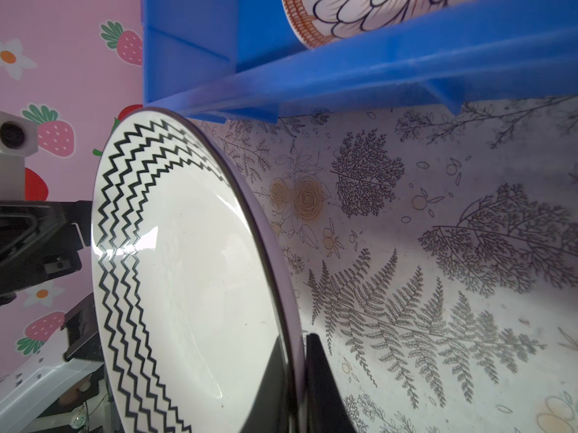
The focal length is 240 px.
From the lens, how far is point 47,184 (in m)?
0.526

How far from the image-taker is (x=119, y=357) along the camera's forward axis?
0.194m

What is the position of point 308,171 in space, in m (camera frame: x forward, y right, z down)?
(0.223, 0.019, -0.039)

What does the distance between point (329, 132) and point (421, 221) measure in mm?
99

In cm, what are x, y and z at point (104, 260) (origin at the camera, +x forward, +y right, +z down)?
(19.6, -14.3, 3.2)

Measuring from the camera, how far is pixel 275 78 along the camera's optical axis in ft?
0.337

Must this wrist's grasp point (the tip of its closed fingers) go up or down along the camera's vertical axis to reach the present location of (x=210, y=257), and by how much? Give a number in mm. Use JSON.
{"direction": "up", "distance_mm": 25}

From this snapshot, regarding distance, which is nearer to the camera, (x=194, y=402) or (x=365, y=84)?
(x=365, y=84)

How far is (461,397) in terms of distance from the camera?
14.7 cm

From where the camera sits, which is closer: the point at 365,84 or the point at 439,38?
the point at 439,38

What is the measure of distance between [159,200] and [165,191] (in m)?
0.011

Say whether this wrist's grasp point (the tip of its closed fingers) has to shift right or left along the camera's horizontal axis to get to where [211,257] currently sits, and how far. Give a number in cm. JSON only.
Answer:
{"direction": "left", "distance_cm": 5.0}

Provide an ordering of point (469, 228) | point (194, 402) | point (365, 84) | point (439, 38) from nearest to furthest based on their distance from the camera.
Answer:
point (439, 38), point (365, 84), point (469, 228), point (194, 402)

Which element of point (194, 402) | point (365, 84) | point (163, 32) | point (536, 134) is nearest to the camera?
point (365, 84)

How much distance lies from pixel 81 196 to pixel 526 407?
0.750 meters

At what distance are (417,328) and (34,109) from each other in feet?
2.343

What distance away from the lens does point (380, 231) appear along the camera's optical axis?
0.580 ft

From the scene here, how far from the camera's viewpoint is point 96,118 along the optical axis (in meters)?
0.552

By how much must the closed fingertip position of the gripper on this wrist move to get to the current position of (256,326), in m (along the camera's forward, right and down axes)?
(0.031, -0.019, 0.004)

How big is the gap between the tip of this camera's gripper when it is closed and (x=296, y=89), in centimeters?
9.7

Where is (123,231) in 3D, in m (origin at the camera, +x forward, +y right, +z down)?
(0.191, -0.126, 0.011)

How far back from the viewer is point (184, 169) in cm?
14.4

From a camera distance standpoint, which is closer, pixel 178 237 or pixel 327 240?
pixel 178 237

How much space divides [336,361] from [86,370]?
1.126ft

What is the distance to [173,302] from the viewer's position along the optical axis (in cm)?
19.1

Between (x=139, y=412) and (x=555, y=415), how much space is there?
0.247 meters

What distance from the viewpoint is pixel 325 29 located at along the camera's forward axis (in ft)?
0.527
